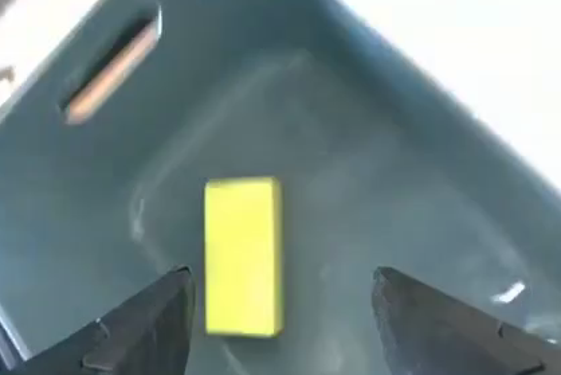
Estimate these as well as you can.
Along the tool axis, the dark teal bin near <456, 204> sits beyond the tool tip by 6.8cm.
